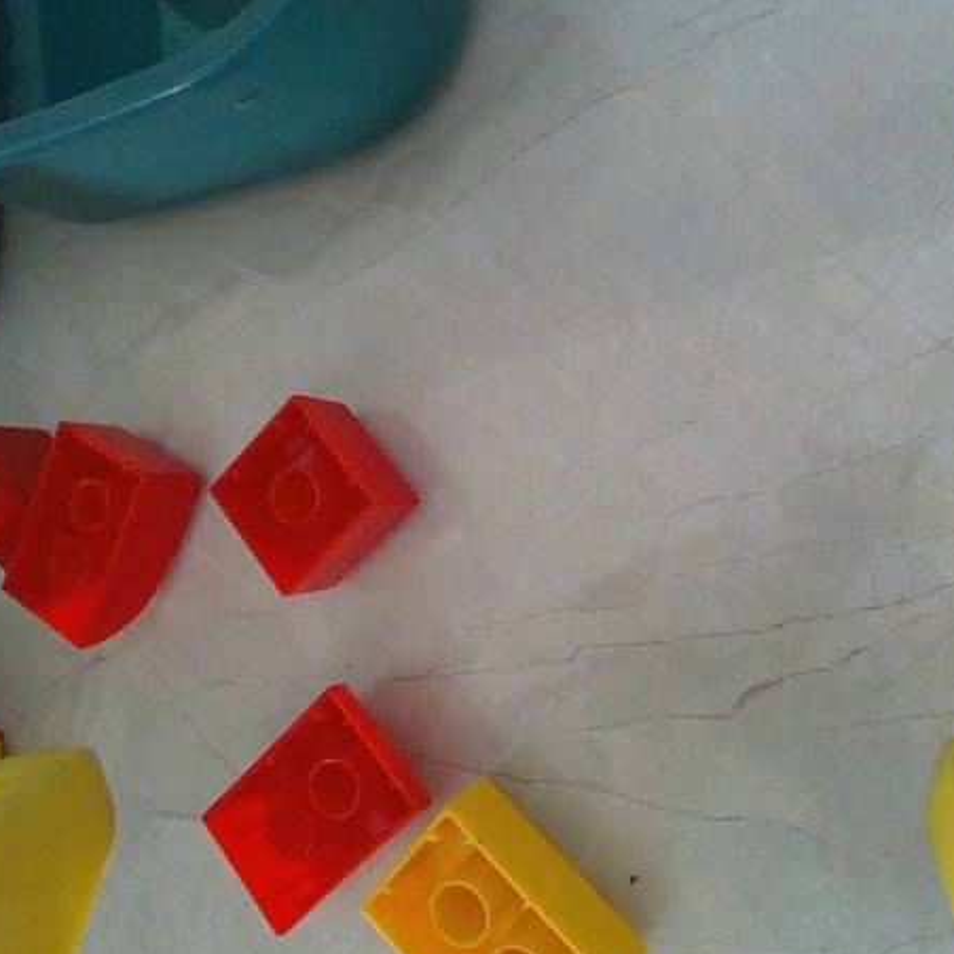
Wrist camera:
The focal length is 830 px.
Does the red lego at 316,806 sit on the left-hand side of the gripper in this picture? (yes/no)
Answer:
Yes.
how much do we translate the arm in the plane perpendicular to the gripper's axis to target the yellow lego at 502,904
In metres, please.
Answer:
0.002 m to the left, 0.075 m down.
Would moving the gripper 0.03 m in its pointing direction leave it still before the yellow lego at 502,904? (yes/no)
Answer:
Yes.
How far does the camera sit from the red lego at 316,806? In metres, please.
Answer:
0.176 m.
